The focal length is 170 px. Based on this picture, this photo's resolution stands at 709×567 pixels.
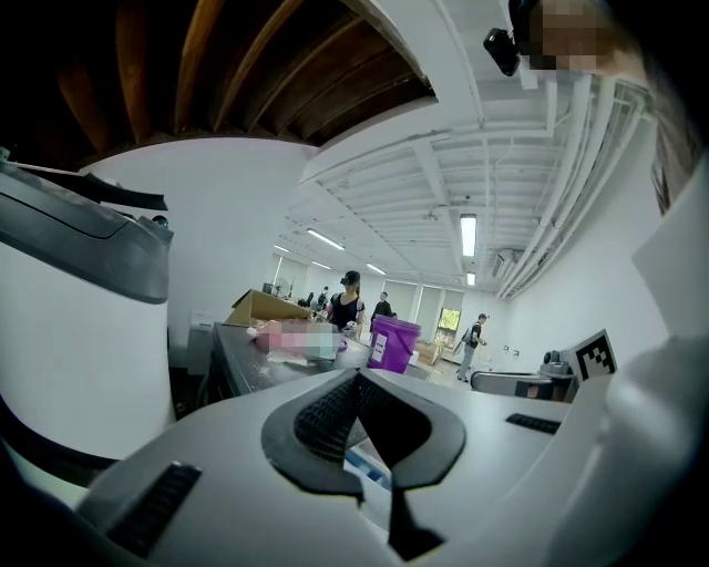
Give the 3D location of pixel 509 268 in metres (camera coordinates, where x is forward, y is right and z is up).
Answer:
(2.553, 3.000, 0.349)

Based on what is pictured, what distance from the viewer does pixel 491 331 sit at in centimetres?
368.2

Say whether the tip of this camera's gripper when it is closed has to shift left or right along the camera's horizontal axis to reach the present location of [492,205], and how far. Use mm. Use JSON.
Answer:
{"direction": "right", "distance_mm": 1726}

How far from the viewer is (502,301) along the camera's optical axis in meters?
3.66

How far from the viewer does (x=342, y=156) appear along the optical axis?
4.721 ft

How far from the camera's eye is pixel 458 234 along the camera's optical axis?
8.048 ft

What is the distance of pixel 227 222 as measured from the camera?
1.08 m

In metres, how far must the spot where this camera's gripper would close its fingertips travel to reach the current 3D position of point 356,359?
0.48

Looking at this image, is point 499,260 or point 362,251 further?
point 362,251

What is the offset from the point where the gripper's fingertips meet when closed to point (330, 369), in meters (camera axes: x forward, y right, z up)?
(0.305, -0.070, -0.166)

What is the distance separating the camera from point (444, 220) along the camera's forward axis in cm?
204.7

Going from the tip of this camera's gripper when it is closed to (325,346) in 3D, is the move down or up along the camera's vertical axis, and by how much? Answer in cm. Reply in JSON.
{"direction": "down", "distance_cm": 11.8}

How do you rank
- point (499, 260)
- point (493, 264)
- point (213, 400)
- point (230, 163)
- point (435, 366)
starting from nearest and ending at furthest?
point (213, 400), point (230, 163), point (499, 260), point (493, 264), point (435, 366)

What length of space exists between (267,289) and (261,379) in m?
4.26

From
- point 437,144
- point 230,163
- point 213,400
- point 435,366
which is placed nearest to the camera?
point 213,400

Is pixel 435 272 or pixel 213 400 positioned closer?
pixel 213 400

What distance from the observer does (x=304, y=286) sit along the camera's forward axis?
4391 mm

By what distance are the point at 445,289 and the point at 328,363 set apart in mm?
4856

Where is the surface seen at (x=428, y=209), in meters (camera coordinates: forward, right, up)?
(2.241, 1.101, 1.141)

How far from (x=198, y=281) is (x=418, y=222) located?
9.769 feet

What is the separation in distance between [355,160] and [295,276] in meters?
3.41

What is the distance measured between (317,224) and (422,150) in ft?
9.25

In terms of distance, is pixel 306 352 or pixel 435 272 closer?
pixel 306 352

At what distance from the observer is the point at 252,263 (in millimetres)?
1346

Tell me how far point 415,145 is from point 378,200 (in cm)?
131.7

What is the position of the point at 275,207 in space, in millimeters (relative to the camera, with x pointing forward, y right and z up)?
(1395, -734, 738)

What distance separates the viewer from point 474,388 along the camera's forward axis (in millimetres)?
166
